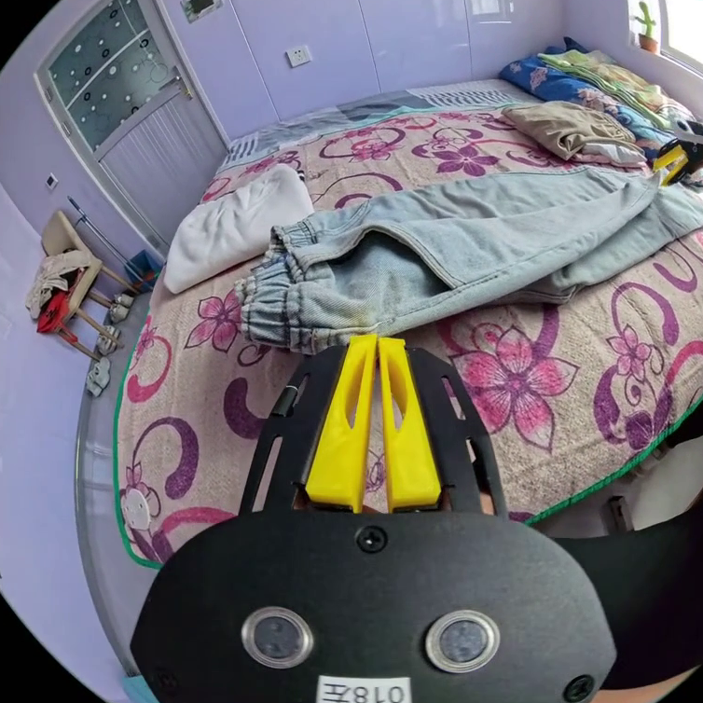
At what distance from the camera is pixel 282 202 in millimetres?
516

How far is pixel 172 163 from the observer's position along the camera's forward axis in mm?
1238

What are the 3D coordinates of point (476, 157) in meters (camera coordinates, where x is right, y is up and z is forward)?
(0.322, 0.514, 0.520)

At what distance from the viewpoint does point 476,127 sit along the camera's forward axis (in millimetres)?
615

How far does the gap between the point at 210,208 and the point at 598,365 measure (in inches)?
36.10

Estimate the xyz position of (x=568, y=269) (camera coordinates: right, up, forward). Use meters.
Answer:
(0.289, 0.107, 0.263)

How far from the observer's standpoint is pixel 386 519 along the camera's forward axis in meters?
0.052

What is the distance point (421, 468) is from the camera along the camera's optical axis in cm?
6.8

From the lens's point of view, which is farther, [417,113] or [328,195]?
[417,113]

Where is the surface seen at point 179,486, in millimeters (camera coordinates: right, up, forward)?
(-250, -194, 305)

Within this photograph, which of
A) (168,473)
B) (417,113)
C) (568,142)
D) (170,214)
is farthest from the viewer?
(170,214)

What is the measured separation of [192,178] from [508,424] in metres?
2.116

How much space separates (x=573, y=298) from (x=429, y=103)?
1.192 metres

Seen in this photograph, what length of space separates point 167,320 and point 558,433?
690 millimetres

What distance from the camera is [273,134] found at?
1049 mm

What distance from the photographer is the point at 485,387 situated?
0.273m

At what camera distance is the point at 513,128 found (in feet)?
1.882

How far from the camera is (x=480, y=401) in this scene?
268 millimetres

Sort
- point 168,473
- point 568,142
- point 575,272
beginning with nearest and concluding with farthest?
point 575,272
point 168,473
point 568,142

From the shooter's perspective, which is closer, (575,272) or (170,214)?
(575,272)

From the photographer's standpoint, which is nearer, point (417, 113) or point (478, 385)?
point (478, 385)

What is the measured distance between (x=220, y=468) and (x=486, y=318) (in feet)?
1.326

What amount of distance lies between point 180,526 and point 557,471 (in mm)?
489
